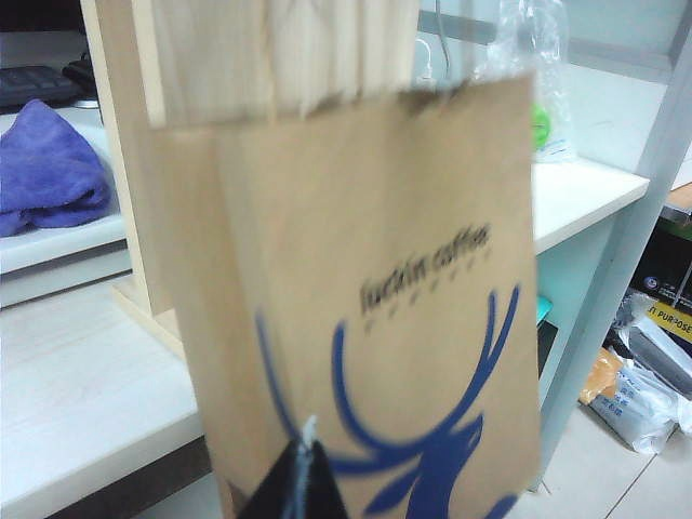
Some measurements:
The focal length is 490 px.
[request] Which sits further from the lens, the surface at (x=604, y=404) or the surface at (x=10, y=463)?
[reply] The surface at (x=604, y=404).
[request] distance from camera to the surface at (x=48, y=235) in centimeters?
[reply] About 34.7 centimeters.
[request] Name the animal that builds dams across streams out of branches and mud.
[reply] Beavers build dams across streams out of branches and mud.
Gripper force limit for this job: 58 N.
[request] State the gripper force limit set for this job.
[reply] The gripper force limit is 58 N.
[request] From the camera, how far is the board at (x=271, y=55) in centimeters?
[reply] About 26.3 centimeters.
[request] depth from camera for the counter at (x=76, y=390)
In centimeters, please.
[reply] About 30.1 centimeters.
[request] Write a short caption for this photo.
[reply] Paper coffee bag near white shelves
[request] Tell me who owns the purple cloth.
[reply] I can't tell who owns the purple cloth from the photo.
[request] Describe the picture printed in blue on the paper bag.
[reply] Branching antlers, like a deer's
